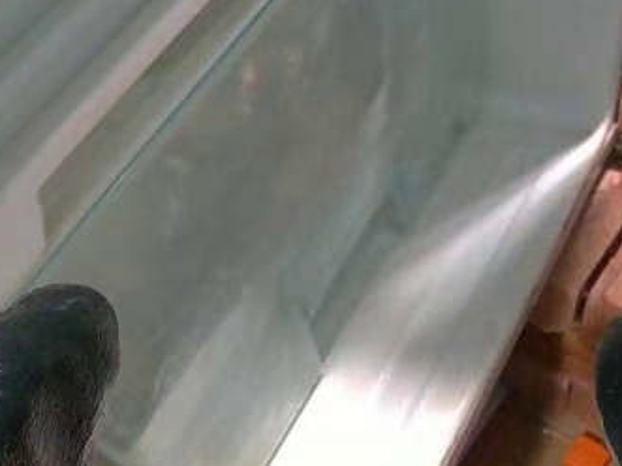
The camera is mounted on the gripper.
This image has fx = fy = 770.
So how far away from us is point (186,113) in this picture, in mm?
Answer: About 262 millimetres.
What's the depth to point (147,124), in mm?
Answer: About 248 millimetres.
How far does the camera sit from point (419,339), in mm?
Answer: About 420 millimetres.
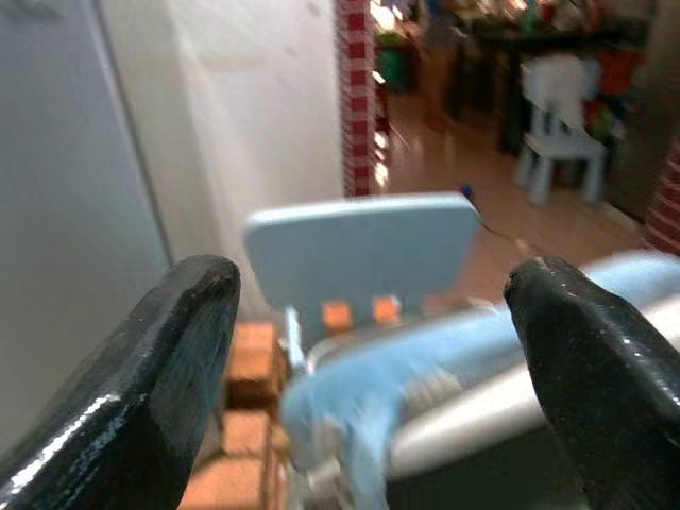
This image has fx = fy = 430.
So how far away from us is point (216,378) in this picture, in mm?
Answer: About 88 millimetres.
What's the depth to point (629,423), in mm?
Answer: About 63 millimetres.
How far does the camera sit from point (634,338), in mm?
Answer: About 67 millimetres.
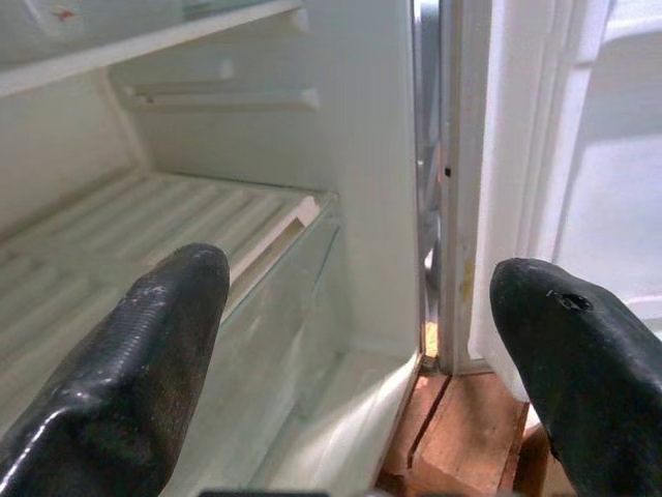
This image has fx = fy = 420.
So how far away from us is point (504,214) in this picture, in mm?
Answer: About 332 millimetres.
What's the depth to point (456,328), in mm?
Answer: About 458 millimetres.
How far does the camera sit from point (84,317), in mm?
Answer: About 266 millimetres.
